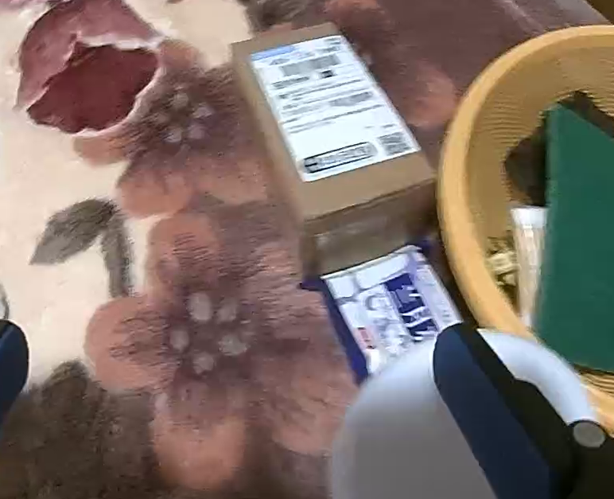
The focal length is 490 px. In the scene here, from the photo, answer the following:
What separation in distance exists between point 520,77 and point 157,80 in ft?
1.049

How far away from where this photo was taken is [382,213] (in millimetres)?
288

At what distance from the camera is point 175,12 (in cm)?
46.8

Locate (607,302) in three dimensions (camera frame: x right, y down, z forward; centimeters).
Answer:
(18.1, 3.6, 25.3)

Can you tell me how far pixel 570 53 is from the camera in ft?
0.967

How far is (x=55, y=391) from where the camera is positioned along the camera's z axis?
0.306 m

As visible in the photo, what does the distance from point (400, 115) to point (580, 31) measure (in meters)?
0.167

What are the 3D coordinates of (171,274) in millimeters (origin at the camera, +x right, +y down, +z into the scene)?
(-94, 18, 332)

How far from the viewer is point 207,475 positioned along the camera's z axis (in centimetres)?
27.1

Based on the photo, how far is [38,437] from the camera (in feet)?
0.962

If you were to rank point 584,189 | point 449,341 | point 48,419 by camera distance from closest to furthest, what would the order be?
point 449,341, point 584,189, point 48,419

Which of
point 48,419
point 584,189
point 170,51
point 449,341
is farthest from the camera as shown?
point 170,51

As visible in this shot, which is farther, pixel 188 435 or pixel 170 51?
pixel 170 51

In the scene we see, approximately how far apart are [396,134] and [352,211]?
0.206 feet

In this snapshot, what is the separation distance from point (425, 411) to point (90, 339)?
0.821 ft

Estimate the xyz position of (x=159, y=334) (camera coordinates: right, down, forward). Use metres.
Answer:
(-0.097, 0.058, 0.314)

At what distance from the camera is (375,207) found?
0.280 meters

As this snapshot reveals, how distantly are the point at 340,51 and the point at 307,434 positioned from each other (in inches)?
10.47

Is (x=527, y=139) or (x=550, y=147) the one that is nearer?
(x=550, y=147)

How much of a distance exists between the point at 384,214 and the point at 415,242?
0.183ft

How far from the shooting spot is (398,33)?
0.431 m

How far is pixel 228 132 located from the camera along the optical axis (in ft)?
1.318
